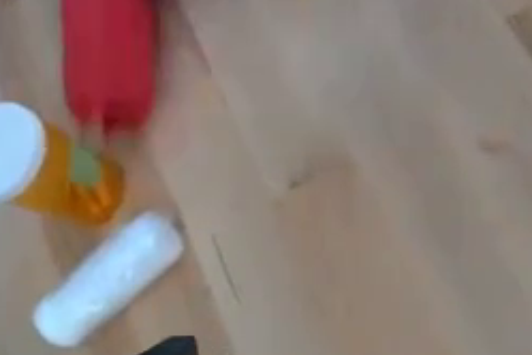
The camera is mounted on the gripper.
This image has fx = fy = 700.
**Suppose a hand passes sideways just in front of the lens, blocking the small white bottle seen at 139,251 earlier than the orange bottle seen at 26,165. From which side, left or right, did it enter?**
right

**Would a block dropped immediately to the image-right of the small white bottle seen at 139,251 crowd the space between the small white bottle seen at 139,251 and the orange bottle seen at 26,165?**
no

